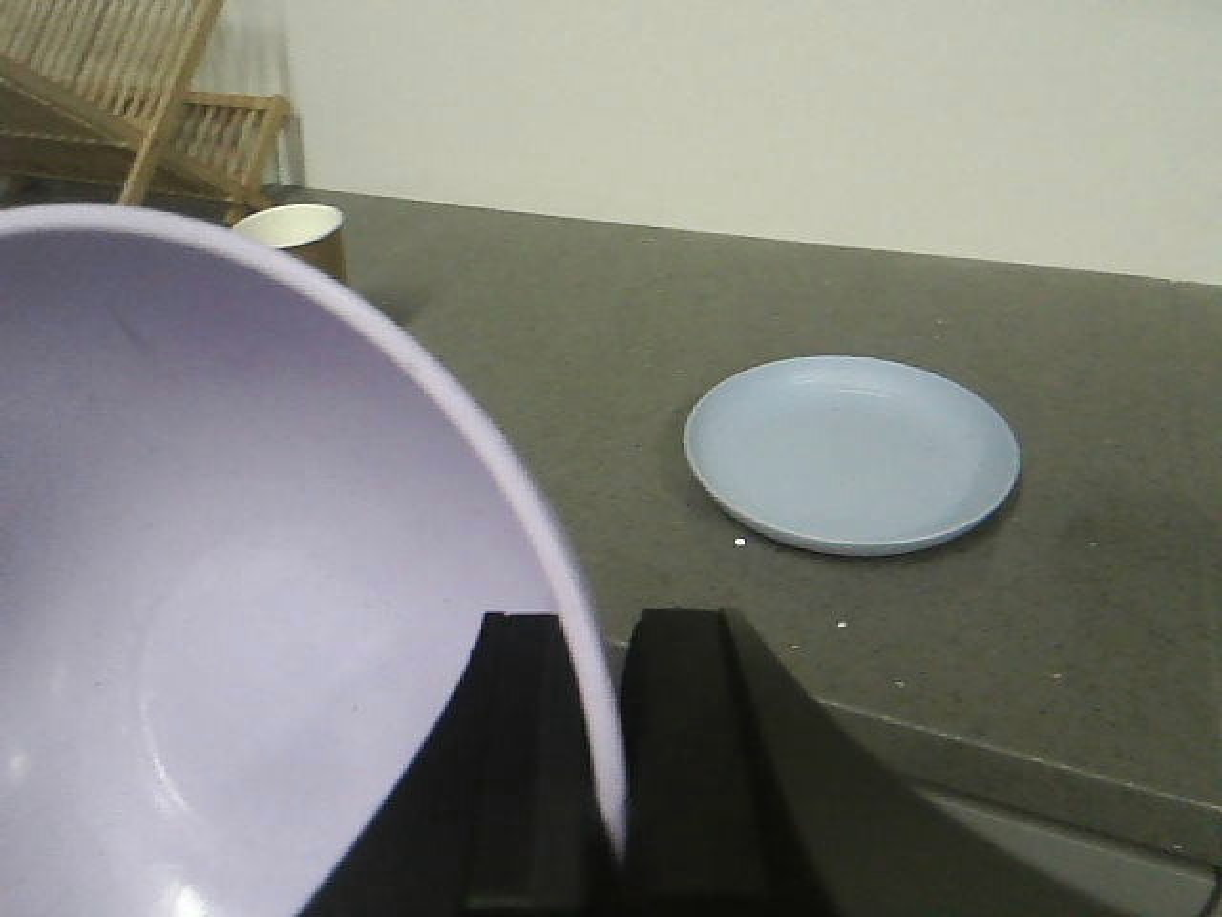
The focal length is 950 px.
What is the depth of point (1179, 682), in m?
0.508
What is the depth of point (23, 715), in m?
0.164
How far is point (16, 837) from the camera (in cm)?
16.0
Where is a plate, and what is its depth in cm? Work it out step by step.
Pixel: (829, 453)
Edges: (686, 455), (1018, 455)
Span in pixels = 1018 - 686 = 332 px
True span: about 22.2 cm
Depth = focal length * true span / span in pixels = 950 * 22.2 / 332 = 63.5 cm
